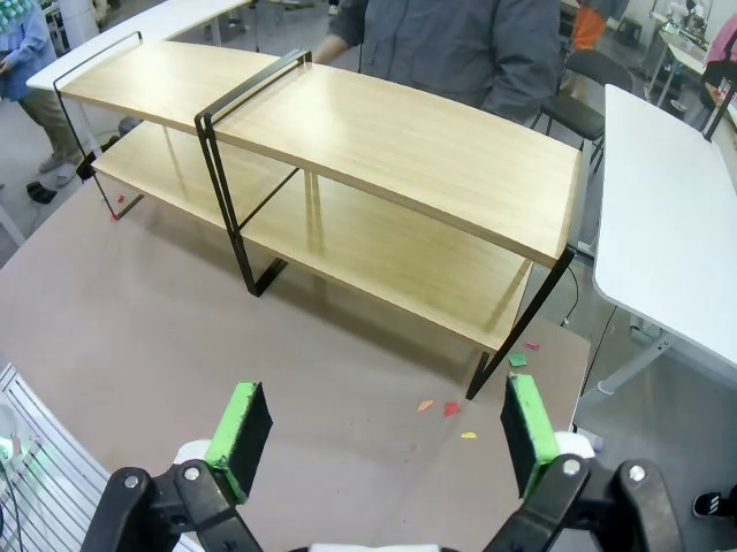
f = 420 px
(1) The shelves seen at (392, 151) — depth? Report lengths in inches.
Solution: 16.4 inches
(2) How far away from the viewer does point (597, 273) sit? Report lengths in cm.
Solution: 77.8 centimetres
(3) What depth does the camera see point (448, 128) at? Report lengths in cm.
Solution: 44.9 centimetres
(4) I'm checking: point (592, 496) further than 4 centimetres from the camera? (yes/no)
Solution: Yes
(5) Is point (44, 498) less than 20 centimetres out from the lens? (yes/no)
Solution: No
